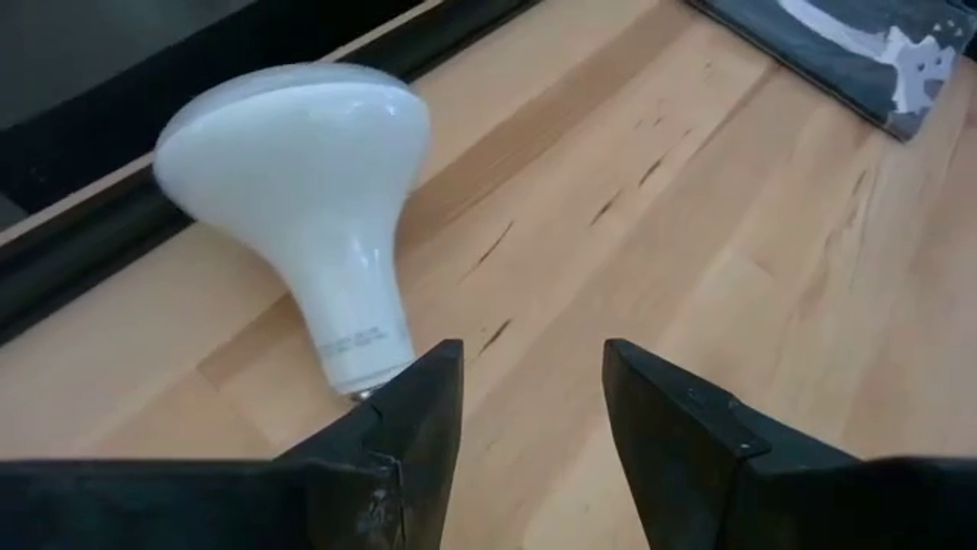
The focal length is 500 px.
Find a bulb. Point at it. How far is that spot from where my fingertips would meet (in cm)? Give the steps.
Where the fingertips would meet: at (538, 366), depth ≈ 11.0 cm
Bulb: at (293, 150), depth ≈ 14.5 cm
Forward = object depth − fingertip depth = 14.5 − 11.0 = 3.5 cm
Right of the fingertips ≈ -6.8 cm
Down from the fingertips ≈ -5.7 cm
Straight-line distance = √(forward² + right² + down²) = √(3.5² + (-6.8)² + (-5.7)²) = 9.5 cm
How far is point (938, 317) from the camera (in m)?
0.260
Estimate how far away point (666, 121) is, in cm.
29.2
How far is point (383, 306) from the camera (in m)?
0.167
